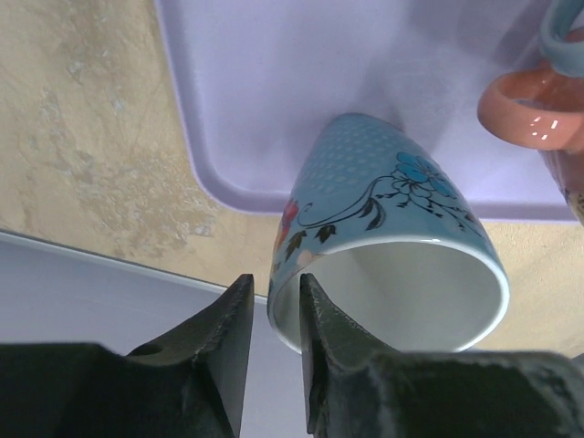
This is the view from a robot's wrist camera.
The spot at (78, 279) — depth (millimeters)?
307 mm

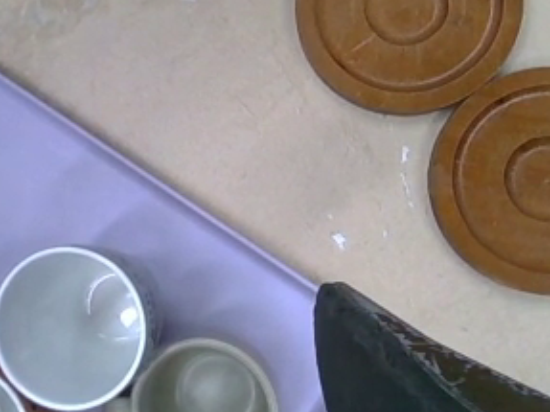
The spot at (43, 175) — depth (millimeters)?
397 mm

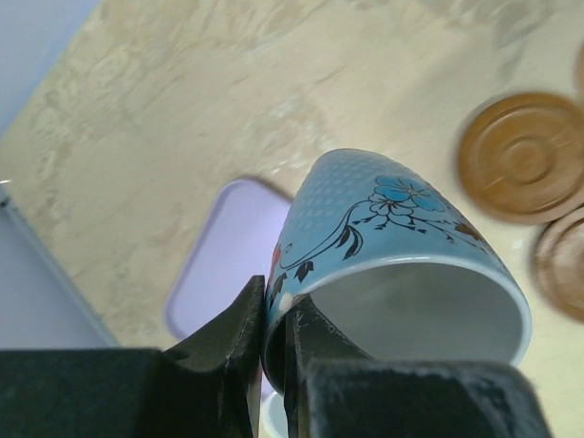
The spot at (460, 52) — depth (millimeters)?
309 mm

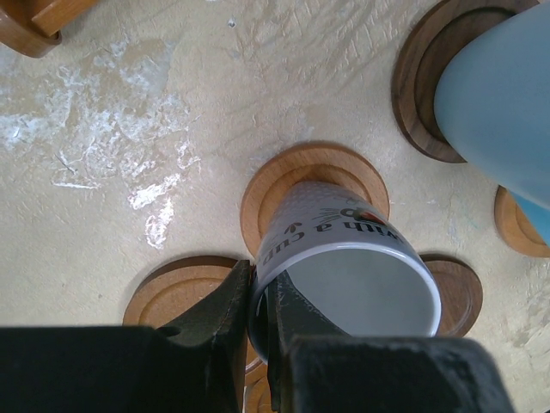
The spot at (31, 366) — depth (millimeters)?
31 mm

